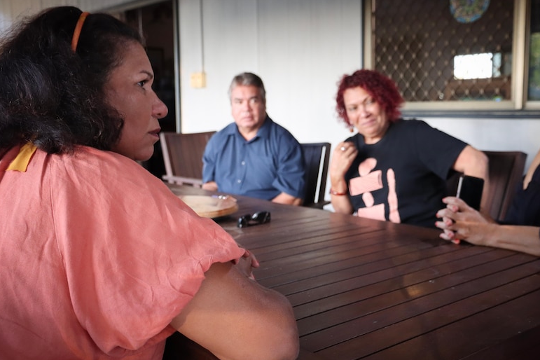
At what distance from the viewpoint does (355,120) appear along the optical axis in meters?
2.44

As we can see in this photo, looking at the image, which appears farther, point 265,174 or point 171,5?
point 171,5

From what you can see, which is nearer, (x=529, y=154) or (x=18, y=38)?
(x=18, y=38)

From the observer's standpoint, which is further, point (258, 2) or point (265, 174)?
point (258, 2)

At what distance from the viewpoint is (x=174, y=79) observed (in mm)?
6214

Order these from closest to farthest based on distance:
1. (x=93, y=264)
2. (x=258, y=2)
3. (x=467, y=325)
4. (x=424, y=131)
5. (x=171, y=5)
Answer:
(x=93, y=264), (x=467, y=325), (x=424, y=131), (x=258, y=2), (x=171, y=5)

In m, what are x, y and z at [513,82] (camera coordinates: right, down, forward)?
(1.45, -0.58, 3.17)

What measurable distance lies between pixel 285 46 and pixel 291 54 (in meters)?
0.11

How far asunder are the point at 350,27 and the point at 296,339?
11.5 feet

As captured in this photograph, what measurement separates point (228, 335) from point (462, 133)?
2.99m

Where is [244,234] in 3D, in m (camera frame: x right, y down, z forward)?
(-0.08, 0.18, 1.74)

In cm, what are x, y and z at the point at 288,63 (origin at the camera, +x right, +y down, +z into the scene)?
(16, -100, 460)

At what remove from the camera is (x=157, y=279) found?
30.8 inches

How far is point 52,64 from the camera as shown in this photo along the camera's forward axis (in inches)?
34.0

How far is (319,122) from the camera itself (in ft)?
14.5

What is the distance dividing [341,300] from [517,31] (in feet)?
8.65

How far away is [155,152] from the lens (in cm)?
627

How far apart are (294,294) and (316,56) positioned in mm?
3432

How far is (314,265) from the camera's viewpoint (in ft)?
4.50

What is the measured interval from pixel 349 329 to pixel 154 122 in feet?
1.79

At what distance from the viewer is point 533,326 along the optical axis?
948 millimetres

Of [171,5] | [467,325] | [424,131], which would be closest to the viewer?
[467,325]

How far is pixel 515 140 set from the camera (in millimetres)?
3200
